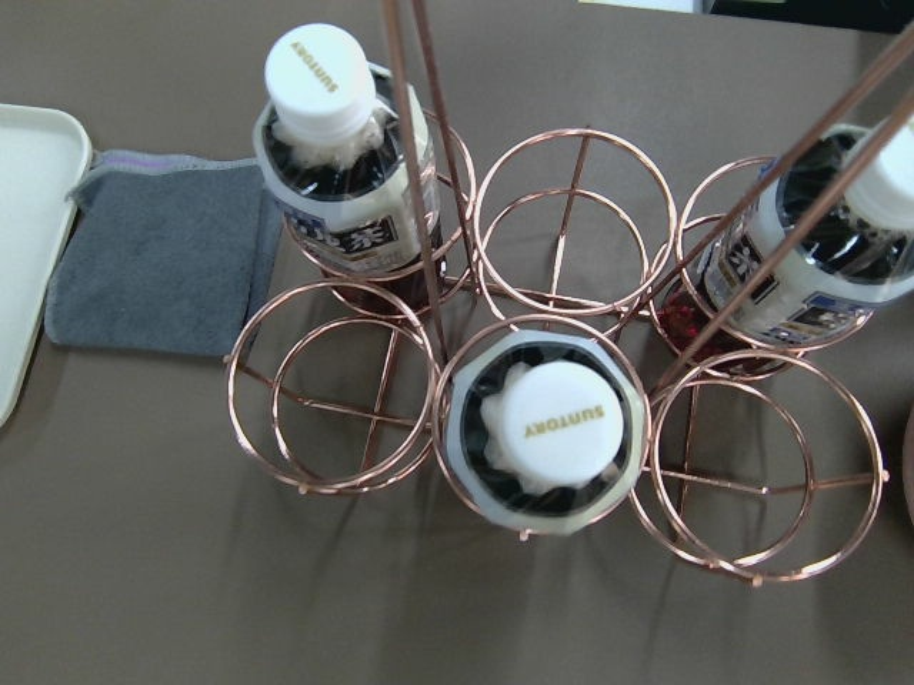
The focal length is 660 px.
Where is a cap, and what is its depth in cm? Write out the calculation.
Location: (316, 72)
Endpoints: (272, 100), (368, 68)
Apparent span = sqrt((368 - 272)^2 + (100 - 68)^2) = 101 px
True span: about 3.0 cm
Distance = focal length * true span / apparent span = 660 * 3.0 / 101 = 19.6 cm
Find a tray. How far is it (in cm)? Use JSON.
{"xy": [46, 149], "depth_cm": 43.1}
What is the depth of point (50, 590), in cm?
36.4
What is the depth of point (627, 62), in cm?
43.0
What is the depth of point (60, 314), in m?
0.389
